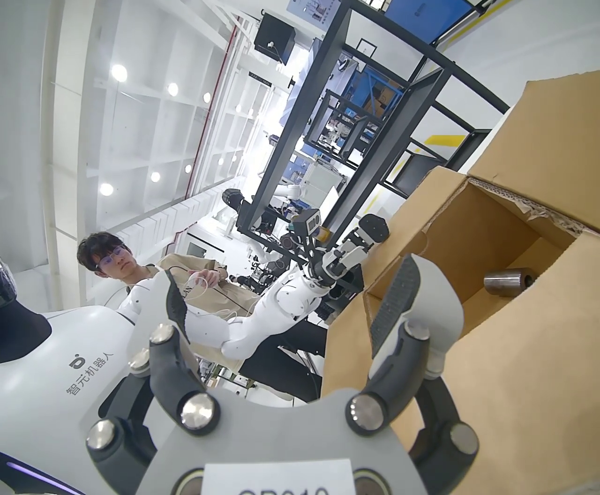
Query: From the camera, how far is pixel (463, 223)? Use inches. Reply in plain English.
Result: Pixel (463, 223) has a depth from the camera of 13.2 inches.
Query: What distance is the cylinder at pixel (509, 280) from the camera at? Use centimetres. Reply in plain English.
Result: The distance between the lens and the cylinder at pixel (509, 280) is 29.7 centimetres.
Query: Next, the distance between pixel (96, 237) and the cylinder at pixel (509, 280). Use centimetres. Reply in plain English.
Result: The real-world distance between pixel (96, 237) and the cylinder at pixel (509, 280) is approximately 146.0 centimetres.
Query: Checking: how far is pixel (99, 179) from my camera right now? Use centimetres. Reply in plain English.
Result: In camera coordinates, pixel (99, 179) has a depth of 341.0 centimetres.
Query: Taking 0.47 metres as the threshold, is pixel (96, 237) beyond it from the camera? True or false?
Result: True.
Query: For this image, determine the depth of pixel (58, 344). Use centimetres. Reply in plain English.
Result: The distance from the camera to pixel (58, 344) is 34.3 centimetres.
